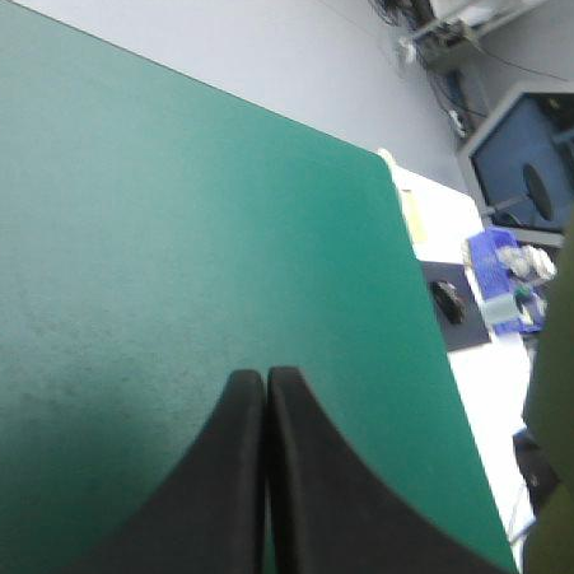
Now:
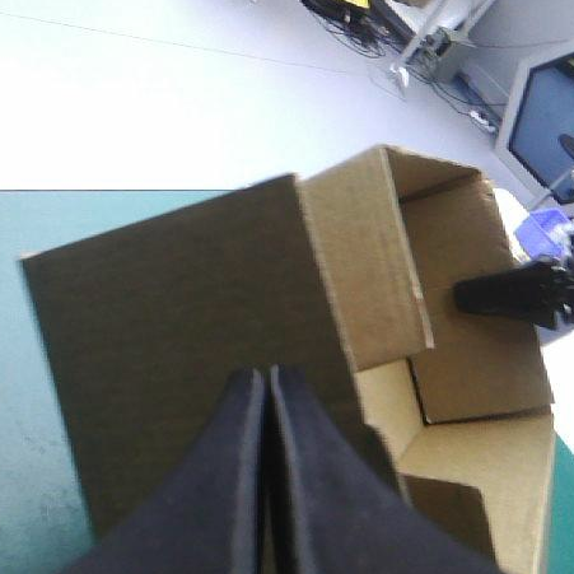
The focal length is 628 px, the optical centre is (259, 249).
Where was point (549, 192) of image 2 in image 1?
[492, 211]
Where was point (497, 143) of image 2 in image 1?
[462, 148]
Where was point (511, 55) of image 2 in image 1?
[510, 73]
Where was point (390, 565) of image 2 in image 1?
on the gripper
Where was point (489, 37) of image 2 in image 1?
[498, 48]
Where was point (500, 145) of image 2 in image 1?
[464, 152]
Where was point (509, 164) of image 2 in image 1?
[465, 172]
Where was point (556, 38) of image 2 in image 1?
[556, 74]
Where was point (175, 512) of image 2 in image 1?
on the gripper
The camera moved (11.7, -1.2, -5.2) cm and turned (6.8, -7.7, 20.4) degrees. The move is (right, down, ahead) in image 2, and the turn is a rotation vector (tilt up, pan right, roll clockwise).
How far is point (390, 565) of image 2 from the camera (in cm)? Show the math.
In image 1: it moves with the camera, so can't triangulate
Depth ≈ 6.0 cm
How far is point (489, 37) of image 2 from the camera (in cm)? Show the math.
In image 1: (498, 48)
Lens distortion: small
Without the rotation = (498, 48) rotated by (-6.8, 7.7, -20.4) degrees = (511, 32)
Shift in x = 511 − 489 = 22 px
Pixels from centre = 511 − 259 = 252 px
Depth = (focal length × move right − pixels from centre × move ahead) ÷ shift = (628 × 11.7 − 252 × (-5.2)) ÷ 22 = (7347.6 − (-1310.4)) ÷ 22 = 8658 ÷ 22 = 393.5 cm
